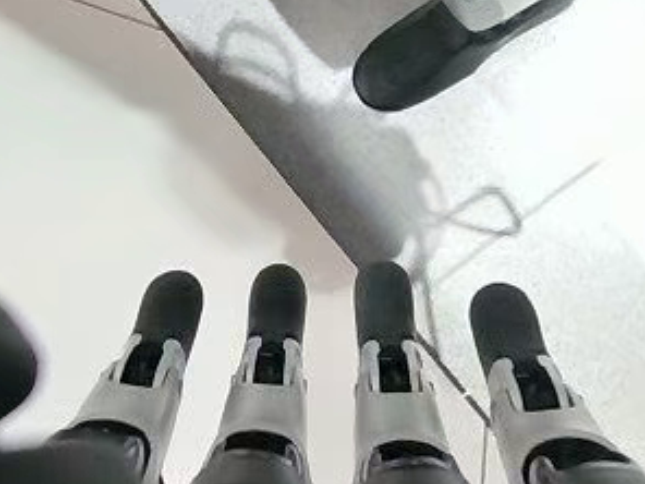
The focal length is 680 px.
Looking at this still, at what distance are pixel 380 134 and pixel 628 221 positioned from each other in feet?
0.679

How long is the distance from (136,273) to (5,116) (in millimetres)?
86

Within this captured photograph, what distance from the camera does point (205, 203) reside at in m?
0.396

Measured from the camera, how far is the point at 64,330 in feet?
0.719

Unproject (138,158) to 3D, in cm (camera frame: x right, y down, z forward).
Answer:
(-9.9, -4.5, 36.1)

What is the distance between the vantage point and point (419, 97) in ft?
1.848

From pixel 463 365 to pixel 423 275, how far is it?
8.2cm

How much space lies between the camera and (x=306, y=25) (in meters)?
0.593

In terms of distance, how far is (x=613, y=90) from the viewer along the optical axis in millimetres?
547

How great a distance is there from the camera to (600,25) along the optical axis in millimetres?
543

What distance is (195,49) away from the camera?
0.613 metres

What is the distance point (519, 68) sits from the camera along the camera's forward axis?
55.9cm

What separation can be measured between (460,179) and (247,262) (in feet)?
0.837

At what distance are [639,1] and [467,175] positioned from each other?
174mm

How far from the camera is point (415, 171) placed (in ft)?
1.913

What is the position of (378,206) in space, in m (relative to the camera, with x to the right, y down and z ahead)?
(0.048, -0.031, 0.591)

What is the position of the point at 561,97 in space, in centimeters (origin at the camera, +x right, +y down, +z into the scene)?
(18.7, -11.4, 55.5)

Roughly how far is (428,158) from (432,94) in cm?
5.2
